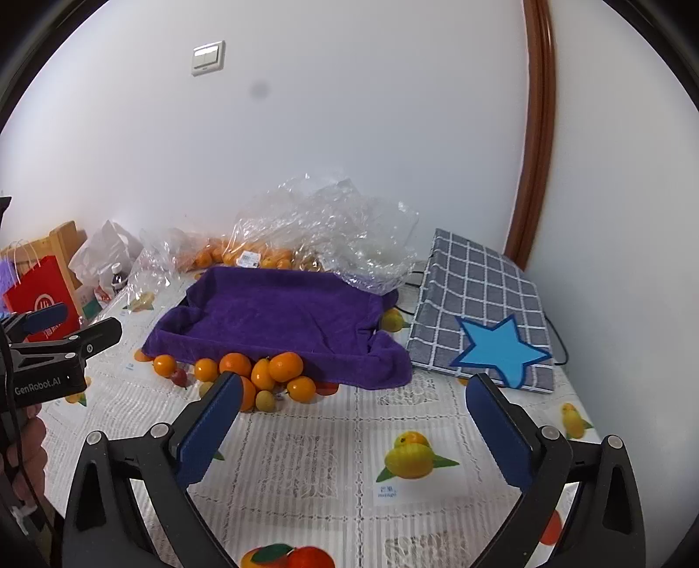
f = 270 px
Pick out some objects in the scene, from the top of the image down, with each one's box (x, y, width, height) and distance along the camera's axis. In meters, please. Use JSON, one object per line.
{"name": "gray checkered cloth", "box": [407, 229, 147, 164], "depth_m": 0.471}
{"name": "orange fruit", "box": [194, 249, 19, 20], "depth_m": 0.542}
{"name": "purple towel", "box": [142, 267, 270, 122], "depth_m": 0.419}
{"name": "blue star", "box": [451, 315, 100, 73], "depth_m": 0.359}
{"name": "orange fruit", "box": [269, 352, 34, 31], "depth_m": 0.291}
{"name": "orange fruit", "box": [219, 353, 33, 24], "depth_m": 0.300}
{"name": "orange fruit", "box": [153, 355, 24, 23], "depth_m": 0.288}
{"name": "orange fruit", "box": [194, 358, 25, 24], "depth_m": 0.295}
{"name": "orange fruit", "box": [250, 358, 26, 33], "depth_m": 0.296}
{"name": "orange fruit", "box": [287, 376, 29, 27], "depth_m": 0.291}
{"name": "orange fruit", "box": [240, 377, 17, 35], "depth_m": 0.276}
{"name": "orange fruit", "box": [314, 381, 25, 15], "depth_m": 0.322}

